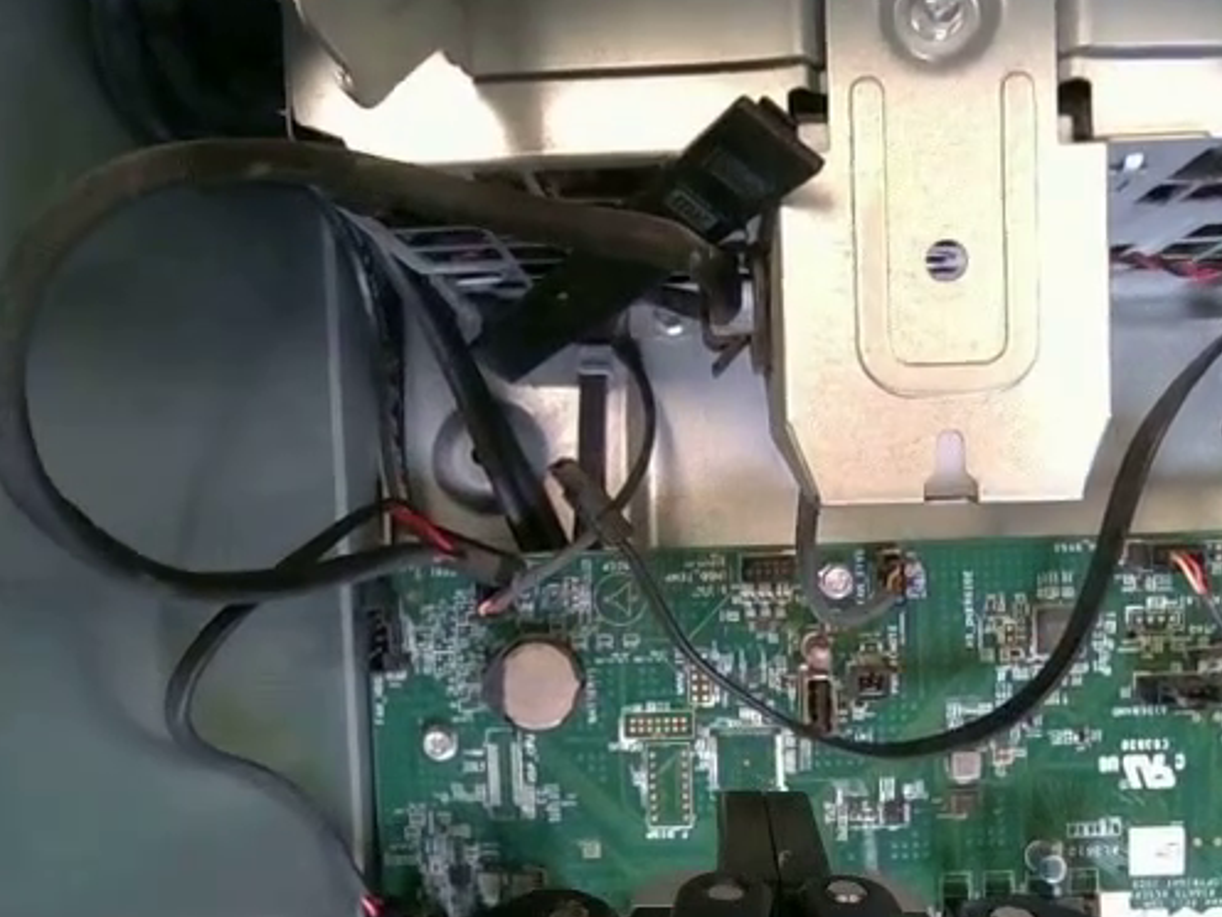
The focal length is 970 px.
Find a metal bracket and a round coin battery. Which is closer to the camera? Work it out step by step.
Metal bracket: pixel (949, 287), depth ≈ 14.2 cm
Round coin battery: pixel (538, 684), depth ≈ 22.4 cm
Comparison: 14.2 < 22.4
Answer: metal bracket
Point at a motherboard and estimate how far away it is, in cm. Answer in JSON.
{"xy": [986, 827], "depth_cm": 22.9}
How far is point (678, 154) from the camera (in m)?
0.145
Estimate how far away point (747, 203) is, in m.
0.144
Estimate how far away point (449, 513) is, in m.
0.243
